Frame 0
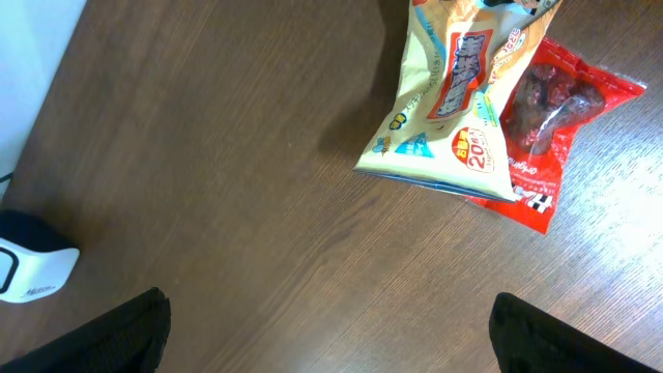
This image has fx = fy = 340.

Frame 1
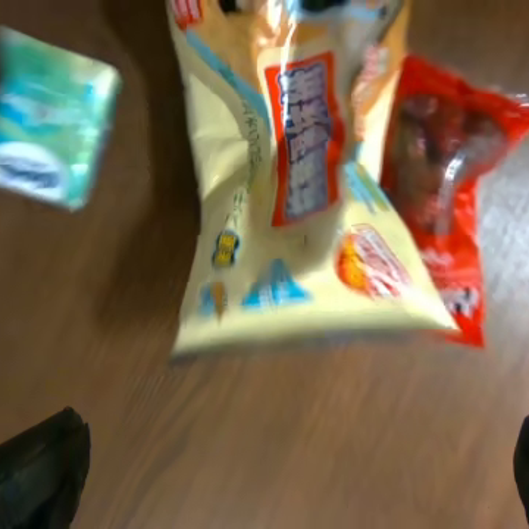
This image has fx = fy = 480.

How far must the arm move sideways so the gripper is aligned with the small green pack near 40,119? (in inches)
left 5.3 inches
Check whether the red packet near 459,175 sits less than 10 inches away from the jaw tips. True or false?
true
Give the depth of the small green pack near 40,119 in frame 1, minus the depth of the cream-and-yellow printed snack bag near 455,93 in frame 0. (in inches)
-1.6 inches
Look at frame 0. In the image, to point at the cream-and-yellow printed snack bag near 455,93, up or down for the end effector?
up
